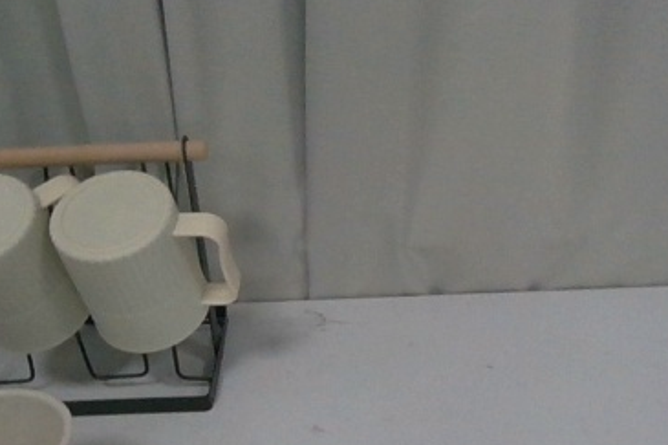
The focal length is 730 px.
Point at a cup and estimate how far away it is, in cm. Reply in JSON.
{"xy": [123, 238], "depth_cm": 42.0}
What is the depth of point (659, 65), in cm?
52.6
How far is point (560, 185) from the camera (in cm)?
58.4
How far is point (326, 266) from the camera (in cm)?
62.5
